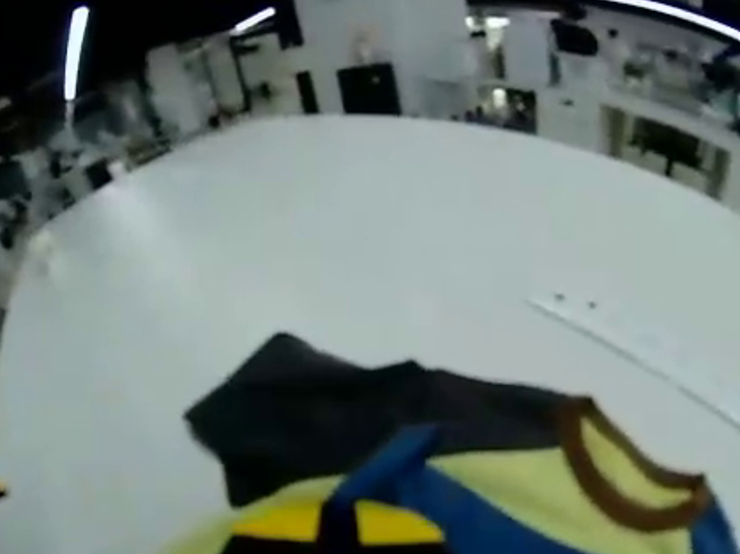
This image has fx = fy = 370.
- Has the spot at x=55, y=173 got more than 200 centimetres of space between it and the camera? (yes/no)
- yes
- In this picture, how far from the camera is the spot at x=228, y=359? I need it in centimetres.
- 31.7 centimetres
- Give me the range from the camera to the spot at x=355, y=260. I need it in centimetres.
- 42.9 centimetres
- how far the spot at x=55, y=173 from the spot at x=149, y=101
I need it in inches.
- 72.5 inches
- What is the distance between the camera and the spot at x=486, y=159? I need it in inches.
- 27.1 inches
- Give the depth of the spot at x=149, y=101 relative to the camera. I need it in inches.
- 174.6 inches
